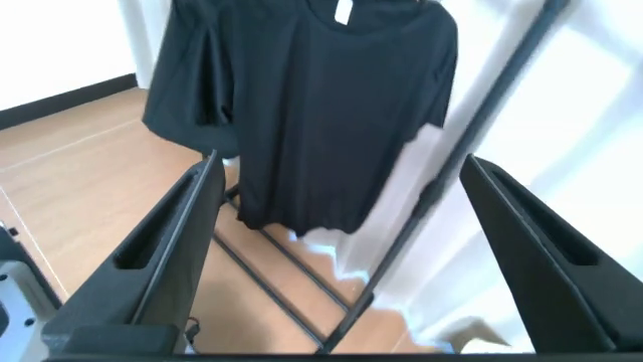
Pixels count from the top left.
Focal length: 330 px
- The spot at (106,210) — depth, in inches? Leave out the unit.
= 47.9
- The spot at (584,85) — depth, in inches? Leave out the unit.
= 19.5
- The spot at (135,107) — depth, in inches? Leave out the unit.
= 62.2
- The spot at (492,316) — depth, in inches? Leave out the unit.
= 40.1
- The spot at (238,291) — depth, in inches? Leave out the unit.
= 46.1
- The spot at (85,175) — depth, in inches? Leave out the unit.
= 50.9
